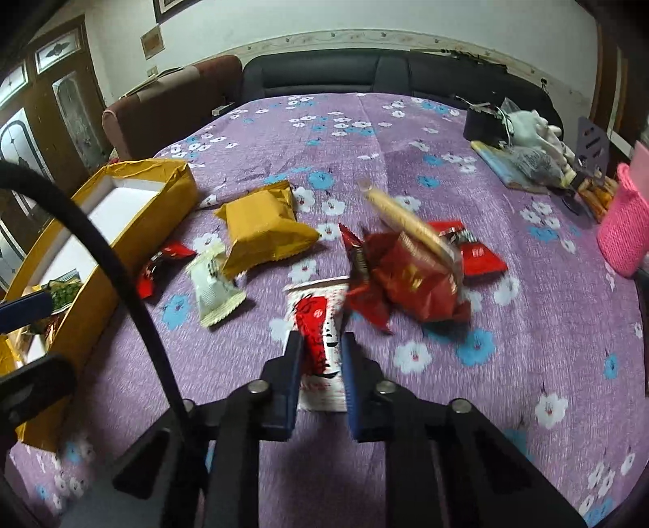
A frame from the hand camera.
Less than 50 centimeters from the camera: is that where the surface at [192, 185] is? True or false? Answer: True.
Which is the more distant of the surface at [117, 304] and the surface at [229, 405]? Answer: The surface at [117, 304] is the farther one.
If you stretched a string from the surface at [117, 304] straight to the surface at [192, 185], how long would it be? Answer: That's roughly 12.9 centimeters.
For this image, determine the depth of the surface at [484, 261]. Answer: About 13.5 centimeters.
